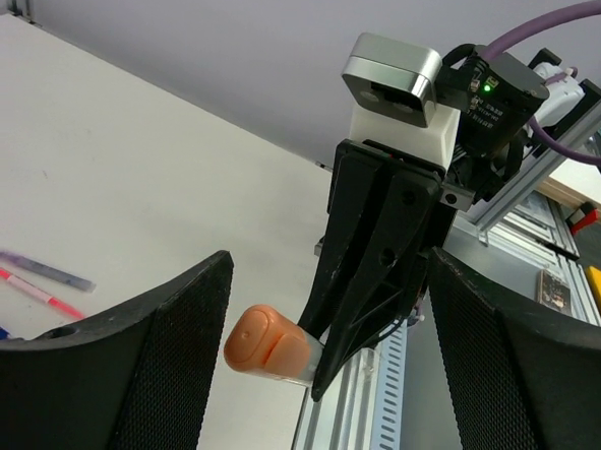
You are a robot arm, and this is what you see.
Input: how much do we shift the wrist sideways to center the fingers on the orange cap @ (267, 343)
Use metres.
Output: Just about 0.020 m to the left.
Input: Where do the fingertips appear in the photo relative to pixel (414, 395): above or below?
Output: In the photo, the fingertips are above pixel (414, 395).
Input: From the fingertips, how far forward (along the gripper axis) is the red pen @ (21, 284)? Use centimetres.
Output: 12.4 cm more.
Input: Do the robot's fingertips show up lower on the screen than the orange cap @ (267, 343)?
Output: No.
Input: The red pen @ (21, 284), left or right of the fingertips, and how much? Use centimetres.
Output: 32.8 cm to the left, more or less.
